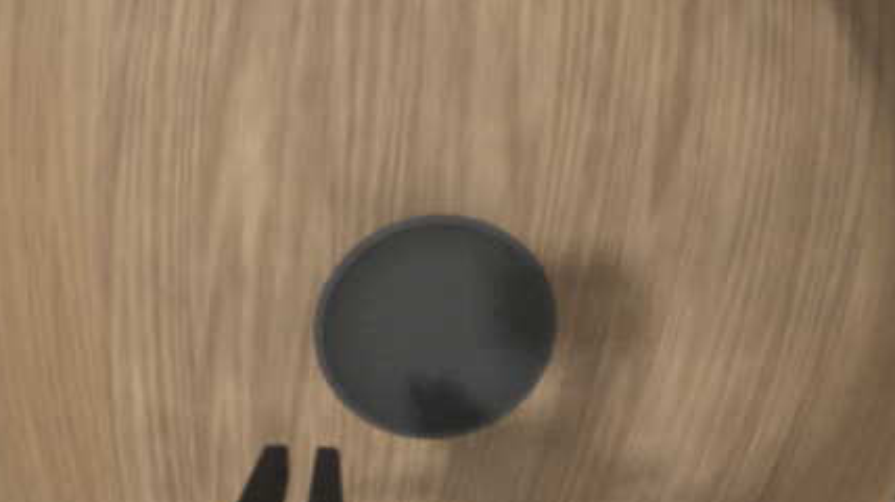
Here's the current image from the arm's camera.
Am I, at my fingertips, closer than 80 millimetres to the spot at [666, 360]?
no
Can you tell me the distance from the gripper's fingers to the bowl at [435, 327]?
I estimate 116 millimetres.
